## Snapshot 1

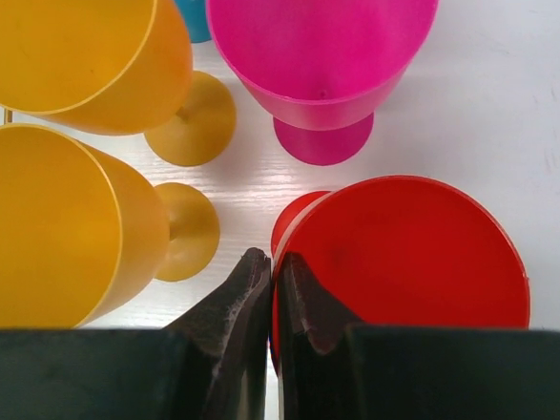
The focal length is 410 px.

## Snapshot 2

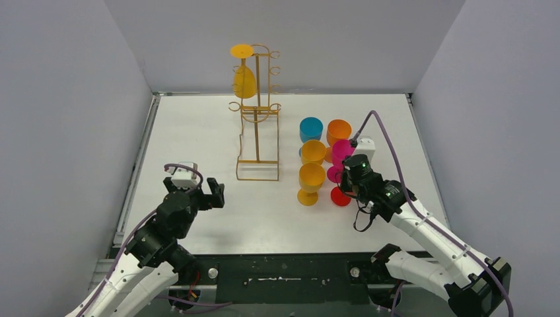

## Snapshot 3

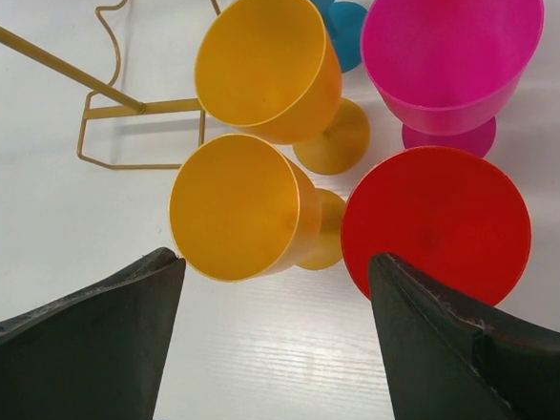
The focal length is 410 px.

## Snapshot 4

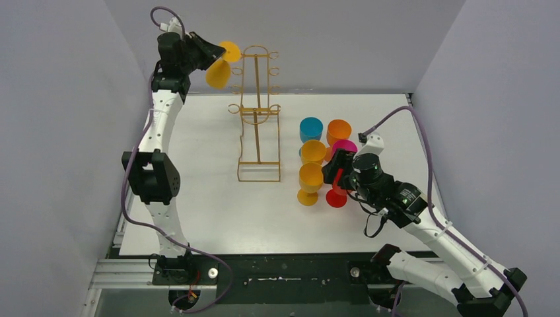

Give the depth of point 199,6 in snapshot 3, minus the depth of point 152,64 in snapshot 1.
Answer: 11.8 inches
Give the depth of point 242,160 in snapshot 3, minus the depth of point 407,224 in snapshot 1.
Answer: 5.0 inches
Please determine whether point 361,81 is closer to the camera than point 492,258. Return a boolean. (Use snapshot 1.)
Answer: False
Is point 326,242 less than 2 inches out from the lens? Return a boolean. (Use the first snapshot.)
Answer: False
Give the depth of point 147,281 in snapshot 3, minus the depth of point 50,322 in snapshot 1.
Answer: -2.5 inches
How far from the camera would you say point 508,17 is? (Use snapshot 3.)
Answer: 8.6 inches
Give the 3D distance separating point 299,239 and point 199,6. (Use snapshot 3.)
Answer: 14.0 inches
